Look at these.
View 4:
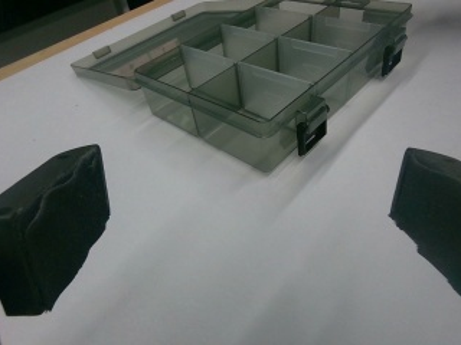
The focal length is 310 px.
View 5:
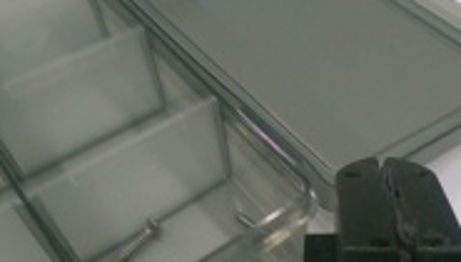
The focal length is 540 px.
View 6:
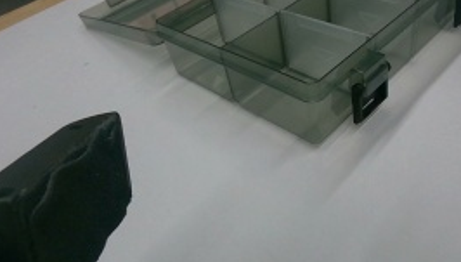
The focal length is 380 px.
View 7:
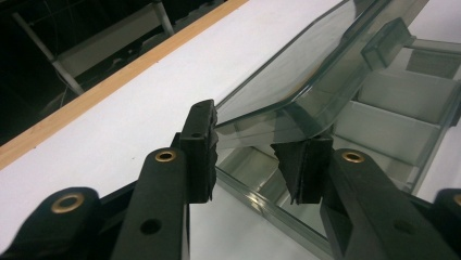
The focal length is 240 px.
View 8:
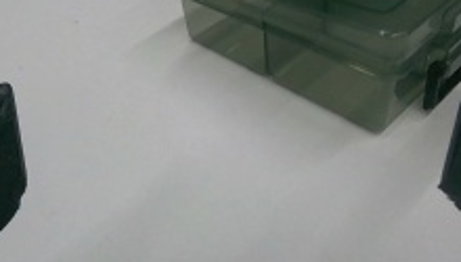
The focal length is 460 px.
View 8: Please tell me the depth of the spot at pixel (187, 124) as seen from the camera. Around 21.7 cm
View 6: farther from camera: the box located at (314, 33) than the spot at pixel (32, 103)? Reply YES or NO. NO
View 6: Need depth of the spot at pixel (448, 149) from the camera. Around 17.5 cm
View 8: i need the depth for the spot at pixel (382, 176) Around 18.5 cm
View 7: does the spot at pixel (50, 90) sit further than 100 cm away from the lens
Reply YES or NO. YES
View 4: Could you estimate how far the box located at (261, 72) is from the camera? Around 21.3 cm
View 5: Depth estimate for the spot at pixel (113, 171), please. Around 17.2 cm
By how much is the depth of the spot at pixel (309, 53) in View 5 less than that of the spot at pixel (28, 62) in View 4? 18.2 cm
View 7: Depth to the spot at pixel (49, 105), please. Around 150.0 cm
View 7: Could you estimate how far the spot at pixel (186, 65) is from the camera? Around 34.6 cm
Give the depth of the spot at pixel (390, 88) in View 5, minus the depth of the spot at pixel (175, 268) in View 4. 7.0 cm
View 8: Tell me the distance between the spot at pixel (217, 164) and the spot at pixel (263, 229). Around 3.8 cm
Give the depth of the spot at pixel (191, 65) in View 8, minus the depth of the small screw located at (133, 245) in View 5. 5.9 cm
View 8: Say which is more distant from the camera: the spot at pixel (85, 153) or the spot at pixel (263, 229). The spot at pixel (85, 153)
